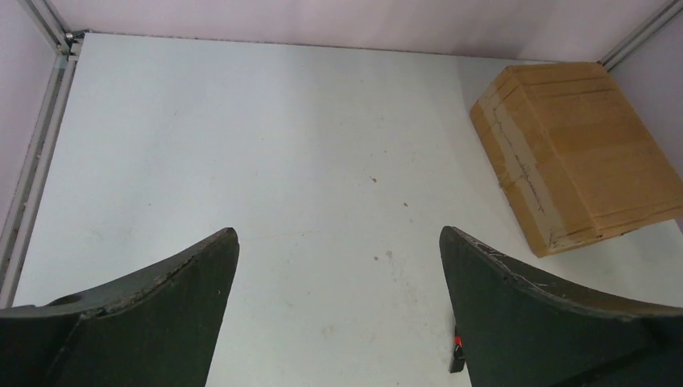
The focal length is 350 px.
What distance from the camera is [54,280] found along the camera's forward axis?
1.471 feet

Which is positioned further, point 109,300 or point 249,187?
point 249,187

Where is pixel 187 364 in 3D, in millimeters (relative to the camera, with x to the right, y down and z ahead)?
(-46, 50, 101)

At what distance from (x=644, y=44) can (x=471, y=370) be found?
1009 mm

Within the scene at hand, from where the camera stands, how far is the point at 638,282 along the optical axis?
1.995 ft

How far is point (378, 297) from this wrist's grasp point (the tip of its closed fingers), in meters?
0.39

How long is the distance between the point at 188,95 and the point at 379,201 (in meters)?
0.38

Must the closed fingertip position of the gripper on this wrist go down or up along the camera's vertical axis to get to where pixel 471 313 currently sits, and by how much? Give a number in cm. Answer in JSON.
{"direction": "down", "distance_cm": 2.2}

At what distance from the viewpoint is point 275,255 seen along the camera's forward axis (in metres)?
0.51

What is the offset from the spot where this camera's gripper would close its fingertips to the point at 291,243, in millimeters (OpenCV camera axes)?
(-76, 57, 375)

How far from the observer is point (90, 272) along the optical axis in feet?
1.51

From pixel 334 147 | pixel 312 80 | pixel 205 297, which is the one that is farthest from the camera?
pixel 312 80

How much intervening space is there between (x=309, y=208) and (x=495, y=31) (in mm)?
560

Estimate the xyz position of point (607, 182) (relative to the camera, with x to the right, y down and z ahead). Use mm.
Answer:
(393, -17, 510)

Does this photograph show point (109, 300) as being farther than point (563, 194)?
No

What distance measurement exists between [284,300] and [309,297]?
35mm

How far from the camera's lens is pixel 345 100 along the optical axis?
0.66 m

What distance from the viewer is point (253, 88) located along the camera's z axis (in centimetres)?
63.3

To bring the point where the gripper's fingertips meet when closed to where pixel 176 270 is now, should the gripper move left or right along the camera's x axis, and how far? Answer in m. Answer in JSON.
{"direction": "left", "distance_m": 0.045}

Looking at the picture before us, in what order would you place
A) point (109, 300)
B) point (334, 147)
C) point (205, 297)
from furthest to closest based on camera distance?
point (334, 147) → point (205, 297) → point (109, 300)

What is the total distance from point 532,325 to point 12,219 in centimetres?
64.4

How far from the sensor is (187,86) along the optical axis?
0.61m

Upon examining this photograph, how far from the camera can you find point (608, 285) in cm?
59.5

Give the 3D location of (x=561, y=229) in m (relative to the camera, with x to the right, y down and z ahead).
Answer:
(0.333, 0.054, 0.525)

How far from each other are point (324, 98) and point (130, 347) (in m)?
0.62

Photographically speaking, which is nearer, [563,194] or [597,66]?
[563,194]

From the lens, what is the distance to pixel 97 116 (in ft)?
1.83
